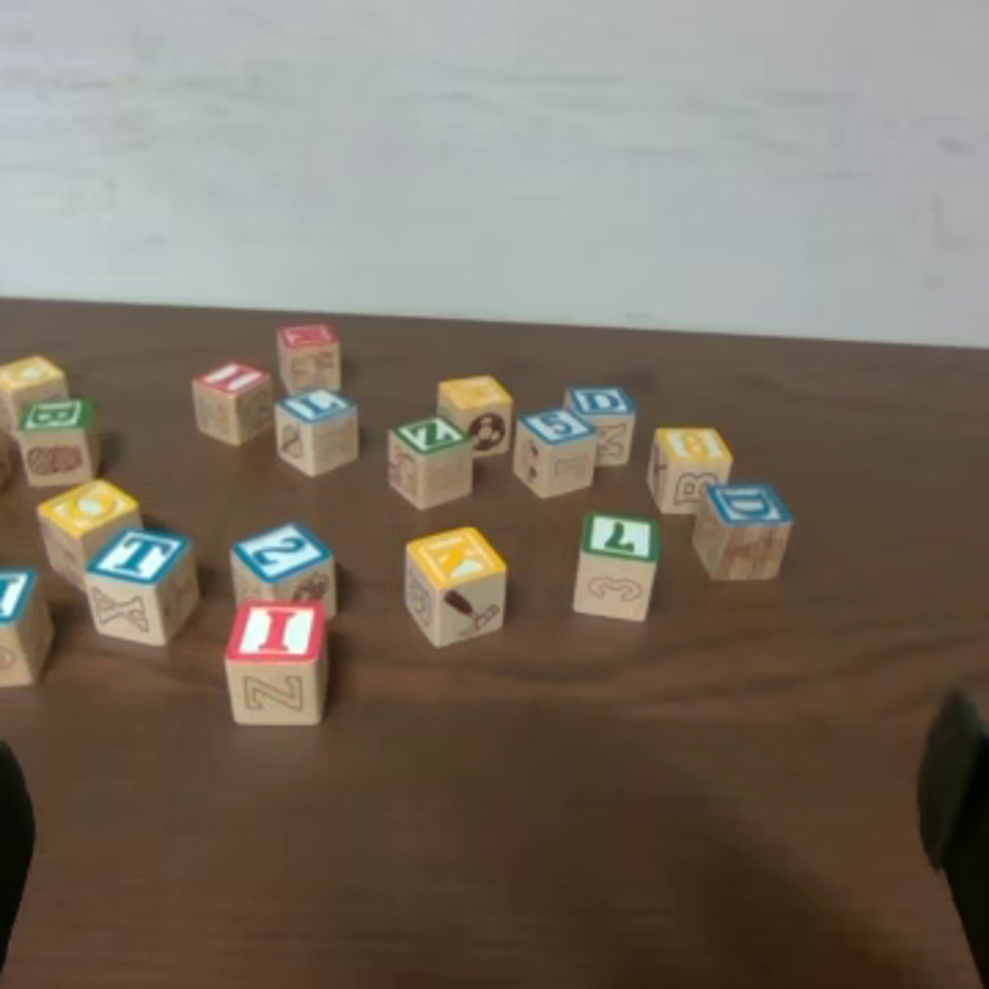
How far away from the fingertips is the yellow block seen at [451, 553] (mm)? Just the number.
244
